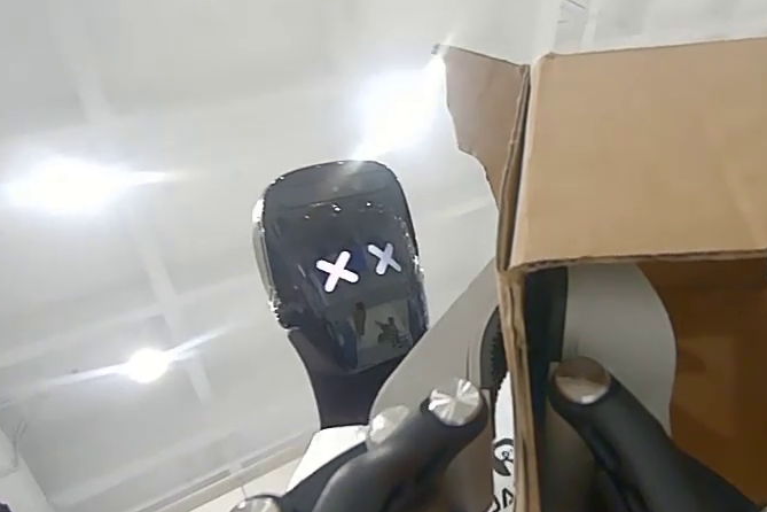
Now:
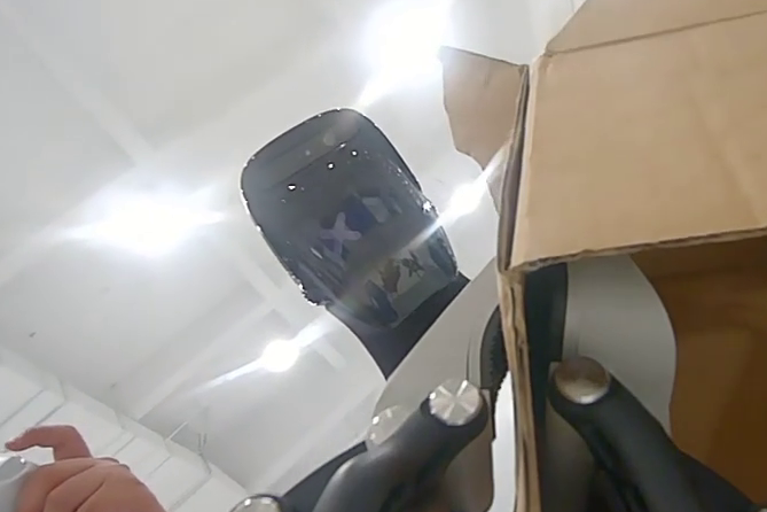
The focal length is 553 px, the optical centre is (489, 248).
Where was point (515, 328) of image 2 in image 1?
on the gripper
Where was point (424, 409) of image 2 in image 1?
on the gripper
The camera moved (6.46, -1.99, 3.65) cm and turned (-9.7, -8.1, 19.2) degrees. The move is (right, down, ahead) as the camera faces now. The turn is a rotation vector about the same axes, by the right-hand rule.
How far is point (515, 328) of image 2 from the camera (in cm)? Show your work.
Same point in image 1: it moves with the camera, so can't triangulate
Depth by eye ≈ 9.3 cm
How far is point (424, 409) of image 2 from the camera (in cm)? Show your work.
Same point in image 1: it moves with the camera, so can't triangulate
Depth by eye ≈ 8.8 cm
